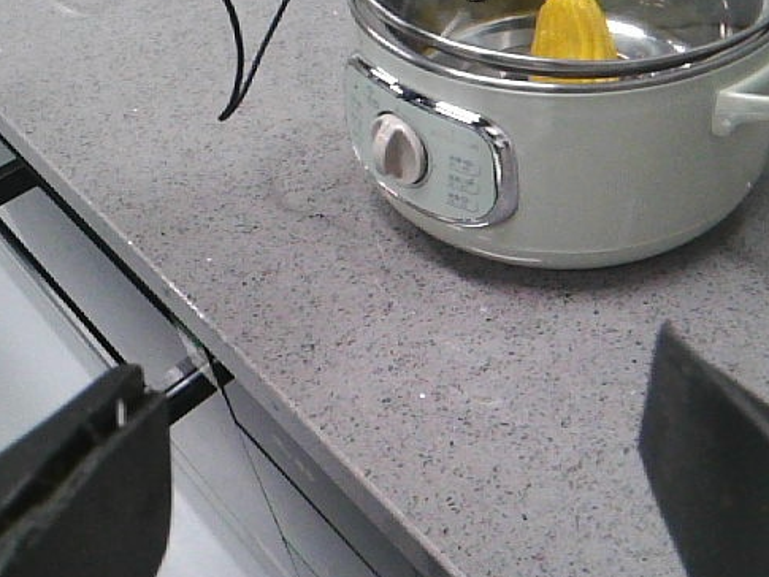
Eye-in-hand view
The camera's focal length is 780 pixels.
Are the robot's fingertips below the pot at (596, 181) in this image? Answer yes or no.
yes
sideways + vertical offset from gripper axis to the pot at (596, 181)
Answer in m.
0.095 m to the right, then 0.049 m down
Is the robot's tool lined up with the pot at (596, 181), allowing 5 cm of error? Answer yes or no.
no
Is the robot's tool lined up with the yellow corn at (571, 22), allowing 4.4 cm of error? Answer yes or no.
no
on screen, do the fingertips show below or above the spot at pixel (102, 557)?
above
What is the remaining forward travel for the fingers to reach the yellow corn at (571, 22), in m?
~0.370 m
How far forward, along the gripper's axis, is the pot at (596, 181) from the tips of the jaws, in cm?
~25.1 cm
